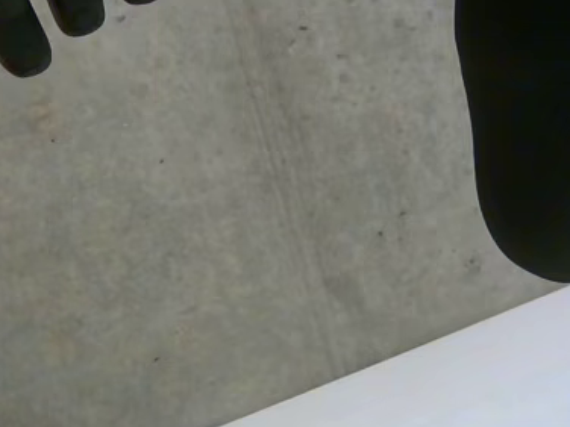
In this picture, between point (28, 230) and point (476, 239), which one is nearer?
point (28, 230)

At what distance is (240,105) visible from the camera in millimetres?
705

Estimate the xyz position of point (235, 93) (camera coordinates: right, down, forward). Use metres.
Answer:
(-0.059, -0.144, 0.703)

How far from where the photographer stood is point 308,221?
0.735m

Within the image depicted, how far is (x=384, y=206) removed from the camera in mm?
763

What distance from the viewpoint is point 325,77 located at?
0.735 meters

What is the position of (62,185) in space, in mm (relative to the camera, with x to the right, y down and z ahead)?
(-249, -31, 651)

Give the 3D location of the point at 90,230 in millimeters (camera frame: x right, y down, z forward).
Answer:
(-220, 20, 661)

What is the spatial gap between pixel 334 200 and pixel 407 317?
17.9 centimetres

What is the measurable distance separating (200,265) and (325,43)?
313 millimetres

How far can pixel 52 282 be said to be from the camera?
65.2cm

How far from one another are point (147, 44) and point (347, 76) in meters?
0.249

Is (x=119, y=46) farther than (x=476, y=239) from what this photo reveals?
No

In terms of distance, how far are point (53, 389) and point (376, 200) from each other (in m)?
0.442

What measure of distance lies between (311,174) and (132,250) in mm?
233

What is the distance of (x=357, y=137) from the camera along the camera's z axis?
750mm

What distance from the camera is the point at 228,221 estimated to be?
0.706m

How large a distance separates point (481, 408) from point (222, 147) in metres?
0.387

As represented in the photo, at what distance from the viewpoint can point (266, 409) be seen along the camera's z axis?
719 millimetres

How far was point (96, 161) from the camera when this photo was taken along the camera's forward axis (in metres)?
0.660
